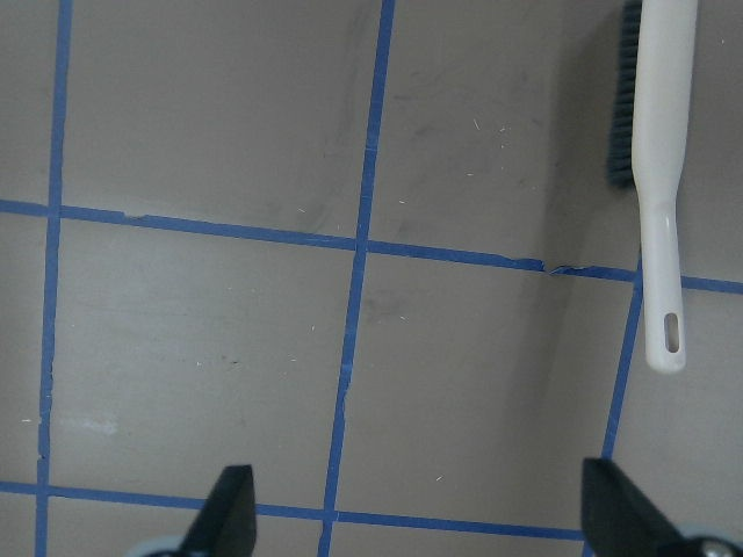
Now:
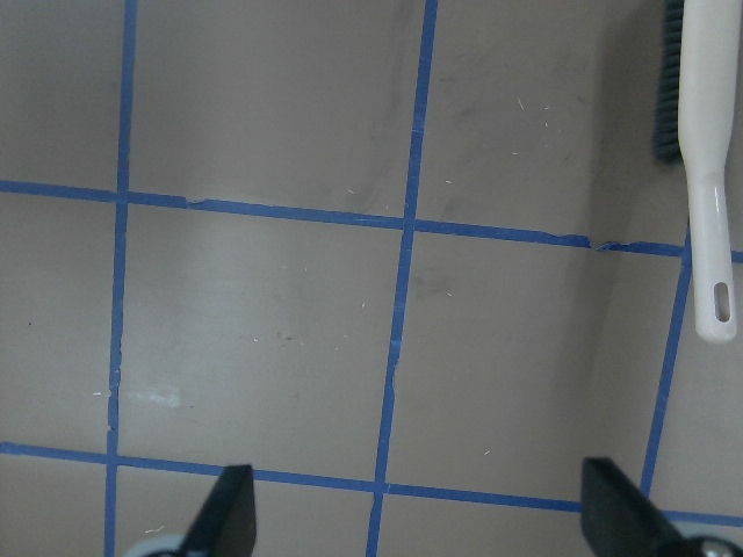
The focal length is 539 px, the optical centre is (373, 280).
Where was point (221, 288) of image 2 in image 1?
[162, 309]
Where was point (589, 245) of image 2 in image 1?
[542, 269]
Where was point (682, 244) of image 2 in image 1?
[634, 269]
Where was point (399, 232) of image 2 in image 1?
[352, 253]
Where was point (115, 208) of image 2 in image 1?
[47, 223]
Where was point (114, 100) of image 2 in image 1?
[46, 107]
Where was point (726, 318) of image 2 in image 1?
[675, 349]
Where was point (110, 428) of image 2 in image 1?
[41, 457]
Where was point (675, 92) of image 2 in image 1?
[629, 118]
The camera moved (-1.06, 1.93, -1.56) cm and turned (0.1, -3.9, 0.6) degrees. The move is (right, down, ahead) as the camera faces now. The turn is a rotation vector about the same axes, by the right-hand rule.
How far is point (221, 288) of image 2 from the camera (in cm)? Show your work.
Same point in image 1: (162, 309)
Lens distortion: small
With the camera's turn undone = (162, 309) rotated by (-0.1, 3.9, -0.6) degrees = (204, 311)
Parallax in y = 311 - 288 = 23 px
Pixels from centre = 311 - 280 = 31 px
Depth = (focal length * move down - pixels from centre * move ahead) / parallax = (539 * 1.93 - 31 * (-1.56)) / 23 = (1040.27 - (-48.36)) / 23 = 1088.63 / 23 = 47.3 cm
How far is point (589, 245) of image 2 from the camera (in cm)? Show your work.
Same point in image 1: (542, 269)
Lens distortion: small
With the camera's turn undone = (542, 269) rotated by (-0.1, 3.9, -0.6) degrees = (583, 268)
Parallax in y = 268 - 245 = 23 px
Pixels from centre = 268 - 280 = -12 px
Depth = (focal length * move down - pixels from centre * move ahead) / parallax = (539 * 1.93 - (-12) * (-1.56)) / 23 = (1040.27 - 18.72) / 23 = 1021.55 / 23 = 44.4 cm
